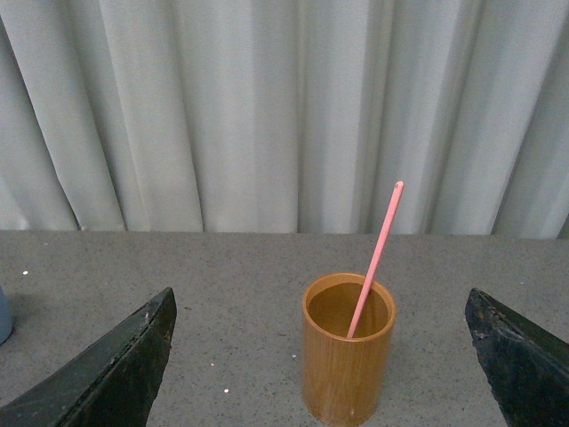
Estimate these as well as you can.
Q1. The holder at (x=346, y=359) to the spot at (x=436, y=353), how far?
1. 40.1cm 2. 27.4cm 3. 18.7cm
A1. 3.

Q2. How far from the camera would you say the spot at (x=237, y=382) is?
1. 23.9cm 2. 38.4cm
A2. 2.

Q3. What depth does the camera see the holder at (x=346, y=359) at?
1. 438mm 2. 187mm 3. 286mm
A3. 3.

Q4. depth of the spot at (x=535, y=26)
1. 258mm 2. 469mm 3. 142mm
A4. 2.

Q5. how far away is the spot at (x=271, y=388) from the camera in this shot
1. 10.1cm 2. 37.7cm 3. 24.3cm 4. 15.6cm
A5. 2.

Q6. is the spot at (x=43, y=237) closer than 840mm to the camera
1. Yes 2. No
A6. 1.

